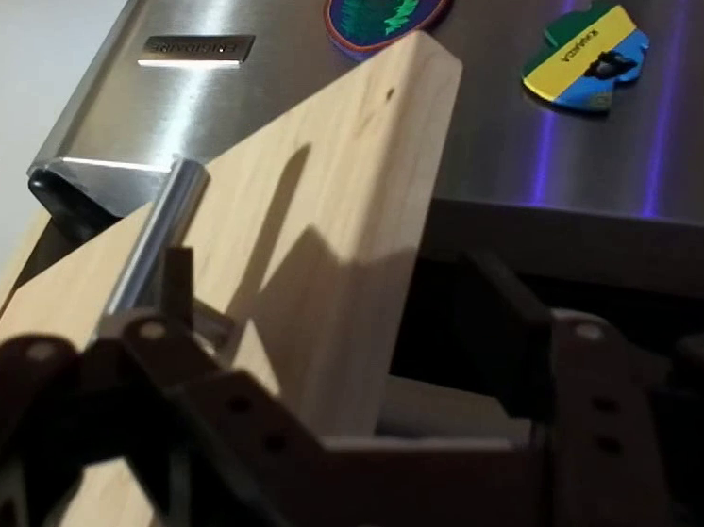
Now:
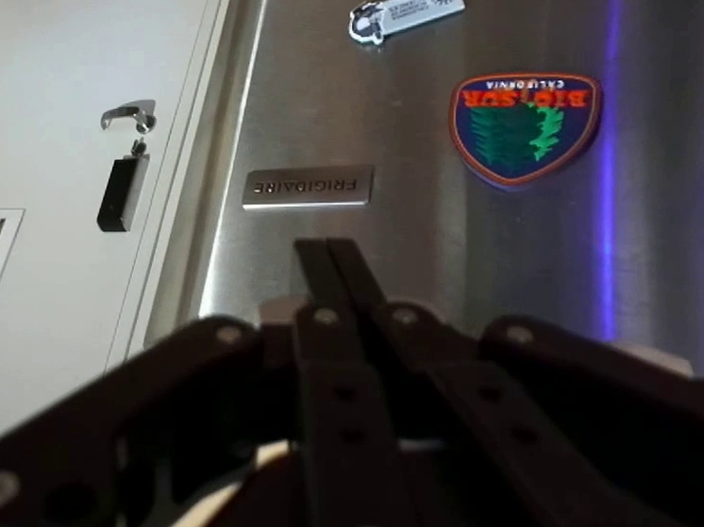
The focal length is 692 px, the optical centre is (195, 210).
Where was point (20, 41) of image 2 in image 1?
[26, 6]
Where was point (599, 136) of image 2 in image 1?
[446, 20]
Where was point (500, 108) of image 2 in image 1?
out of view
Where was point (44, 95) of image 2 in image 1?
[39, 58]
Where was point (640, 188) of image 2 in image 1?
[464, 60]
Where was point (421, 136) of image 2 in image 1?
[300, 15]
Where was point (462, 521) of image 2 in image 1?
on the gripper
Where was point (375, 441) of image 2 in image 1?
on the gripper
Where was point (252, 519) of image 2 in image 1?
on the gripper
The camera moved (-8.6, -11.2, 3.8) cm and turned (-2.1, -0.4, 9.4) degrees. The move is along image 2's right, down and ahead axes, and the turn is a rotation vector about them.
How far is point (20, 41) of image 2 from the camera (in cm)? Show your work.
Same point in image 1: (26, 6)
Lens distortion: small
Corrected for the turn = (26, 6) rotated by (2.1, 0.4, -9.4) degrees = (-4, 9)
Shift in y = 9 - 41 = -32 px
Pixels from centre = 9 - 210 = -201 px
Depth = (focal length · move down - pixels from centre · move ahead) / shift = (692 · (-11.2) - (-201) · 3.8) / (-32) = (-7750.4 - (-763.8)) / (-32) = -6986.6 / (-32) = 218.3 cm
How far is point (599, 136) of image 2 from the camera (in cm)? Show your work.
Same point in image 1: (446, 20)
Lens distortion: small
Corrected for the turn = (446, 20) rotated by (2.1, 0.4, -9.4) degrees = (417, -48)
Shift in y = -48 - 136 = -184 px
Pixels from centre = -48 - 210 = -258 px
Depth = (focal length · move down - pixels from centre · move ahead) / shift = (692 · (-11.2) - (-258) · 3.8) / (-184) = (-7750.4 - (-980.4)) / (-184) = -6770 / (-184) = 36.8 cm
